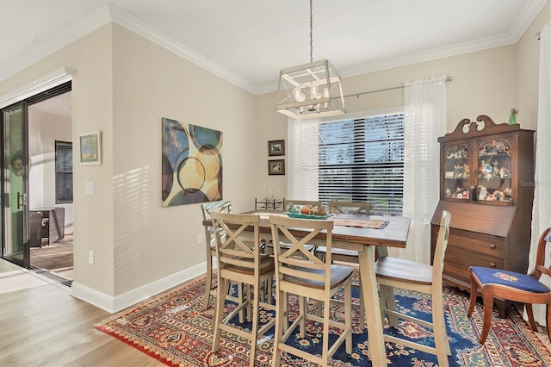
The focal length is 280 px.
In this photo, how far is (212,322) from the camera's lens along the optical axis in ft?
7.69

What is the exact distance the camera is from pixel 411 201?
349 centimetres

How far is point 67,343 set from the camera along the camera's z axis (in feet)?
6.79

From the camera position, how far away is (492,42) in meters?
3.11

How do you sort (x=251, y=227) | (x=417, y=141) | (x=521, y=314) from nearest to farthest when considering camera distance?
(x=251, y=227) → (x=521, y=314) → (x=417, y=141)

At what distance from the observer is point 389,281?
185 cm

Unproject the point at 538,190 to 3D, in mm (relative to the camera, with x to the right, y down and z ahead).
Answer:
(2150, 60, 2266)

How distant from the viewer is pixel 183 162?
3.36 m

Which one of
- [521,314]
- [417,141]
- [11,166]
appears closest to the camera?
[521,314]

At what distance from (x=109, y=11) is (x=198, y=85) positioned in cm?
122

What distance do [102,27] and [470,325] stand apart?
4.19 meters

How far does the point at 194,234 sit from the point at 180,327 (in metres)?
1.41

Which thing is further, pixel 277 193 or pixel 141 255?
pixel 277 193

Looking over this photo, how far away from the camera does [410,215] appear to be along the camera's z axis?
348cm

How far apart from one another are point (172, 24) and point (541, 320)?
4.22m

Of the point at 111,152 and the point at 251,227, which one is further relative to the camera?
the point at 111,152

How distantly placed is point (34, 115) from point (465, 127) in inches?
291

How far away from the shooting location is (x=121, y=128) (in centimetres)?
266

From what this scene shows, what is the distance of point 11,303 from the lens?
2729mm

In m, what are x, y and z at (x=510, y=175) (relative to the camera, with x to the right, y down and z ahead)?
(2.19, -0.08, 2.57)

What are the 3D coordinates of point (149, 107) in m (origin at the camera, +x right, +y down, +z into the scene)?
(-1.34, -0.81, 2.95)

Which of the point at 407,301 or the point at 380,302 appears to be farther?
the point at 407,301

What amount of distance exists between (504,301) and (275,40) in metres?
3.36
